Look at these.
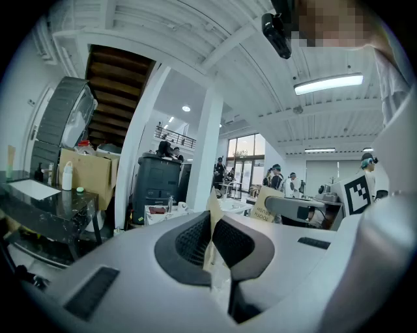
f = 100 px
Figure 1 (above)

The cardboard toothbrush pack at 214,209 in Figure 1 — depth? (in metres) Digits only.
0.10
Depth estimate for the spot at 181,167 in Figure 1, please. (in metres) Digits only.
1.83
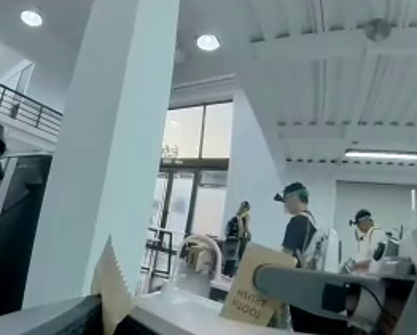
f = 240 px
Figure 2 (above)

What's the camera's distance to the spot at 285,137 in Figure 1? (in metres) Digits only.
3.23
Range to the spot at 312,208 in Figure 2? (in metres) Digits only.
5.67
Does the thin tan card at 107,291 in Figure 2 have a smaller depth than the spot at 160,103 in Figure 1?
Yes
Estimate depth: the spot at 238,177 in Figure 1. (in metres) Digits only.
7.11
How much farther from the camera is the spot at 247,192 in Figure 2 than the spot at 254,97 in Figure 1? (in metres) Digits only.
4.36
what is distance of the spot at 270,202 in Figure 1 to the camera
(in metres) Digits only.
0.16
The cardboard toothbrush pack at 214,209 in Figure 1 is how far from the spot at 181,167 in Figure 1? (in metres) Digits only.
1.81
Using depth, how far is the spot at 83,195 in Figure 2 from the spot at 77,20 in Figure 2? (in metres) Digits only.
5.86
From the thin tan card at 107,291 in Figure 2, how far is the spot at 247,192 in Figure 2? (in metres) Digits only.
6.17
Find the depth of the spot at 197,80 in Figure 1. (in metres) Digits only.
1.36
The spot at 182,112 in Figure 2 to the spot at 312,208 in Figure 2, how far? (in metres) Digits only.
4.36
